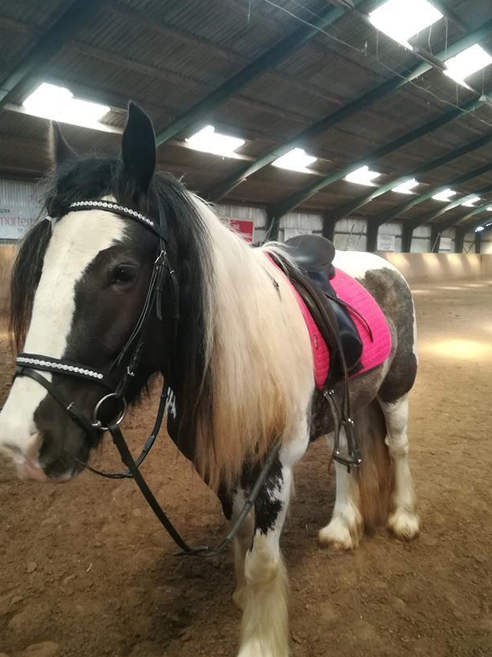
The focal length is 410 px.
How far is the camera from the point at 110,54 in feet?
22.2

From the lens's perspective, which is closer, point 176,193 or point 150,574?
point 176,193

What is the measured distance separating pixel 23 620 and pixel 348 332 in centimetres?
186

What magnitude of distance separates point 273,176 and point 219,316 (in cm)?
1375

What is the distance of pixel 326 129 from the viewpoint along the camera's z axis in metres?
10.8

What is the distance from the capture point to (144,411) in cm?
422

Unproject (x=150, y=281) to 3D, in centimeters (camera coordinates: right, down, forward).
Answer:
(-25, -12, 110)

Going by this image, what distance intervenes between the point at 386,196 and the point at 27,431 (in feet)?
66.5

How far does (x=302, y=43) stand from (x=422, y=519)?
7.60 m

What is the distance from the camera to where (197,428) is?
1.32 metres

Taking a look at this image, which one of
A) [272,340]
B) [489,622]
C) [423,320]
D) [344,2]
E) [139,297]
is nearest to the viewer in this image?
[139,297]

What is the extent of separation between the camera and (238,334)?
126 cm

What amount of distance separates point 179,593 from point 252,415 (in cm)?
118

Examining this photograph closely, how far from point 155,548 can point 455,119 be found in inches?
533

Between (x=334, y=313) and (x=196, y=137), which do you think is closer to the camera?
(x=334, y=313)

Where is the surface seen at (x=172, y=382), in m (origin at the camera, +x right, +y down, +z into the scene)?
(-0.24, 0.17, 1.33)

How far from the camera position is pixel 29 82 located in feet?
22.6

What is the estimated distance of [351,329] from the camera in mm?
1774

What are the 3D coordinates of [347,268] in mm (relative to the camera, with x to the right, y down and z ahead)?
(571, -336, 2352)

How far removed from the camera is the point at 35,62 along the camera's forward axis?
6477 millimetres

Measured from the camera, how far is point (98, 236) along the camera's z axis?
1030 millimetres

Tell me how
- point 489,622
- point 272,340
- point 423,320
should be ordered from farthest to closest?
point 423,320
point 489,622
point 272,340

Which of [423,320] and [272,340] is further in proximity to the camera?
[423,320]
